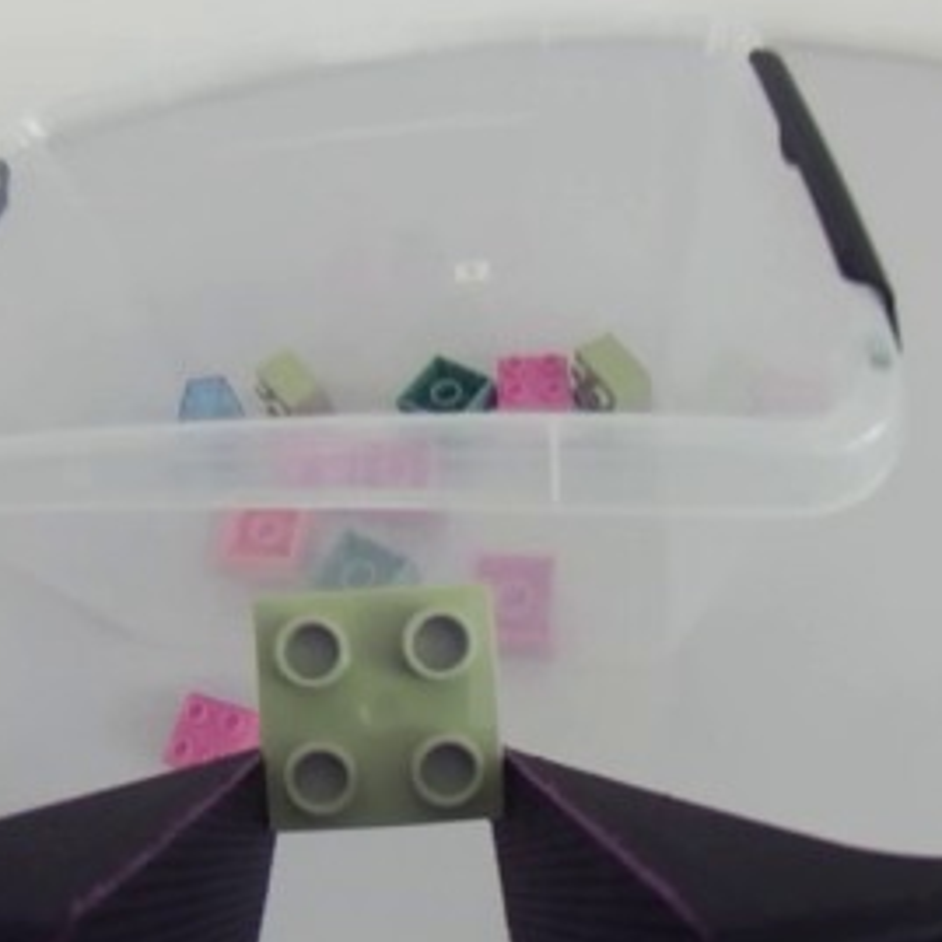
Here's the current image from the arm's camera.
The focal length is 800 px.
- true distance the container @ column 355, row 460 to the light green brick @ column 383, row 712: 0.06 metres
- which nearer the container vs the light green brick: the light green brick
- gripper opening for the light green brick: 0.03 metres
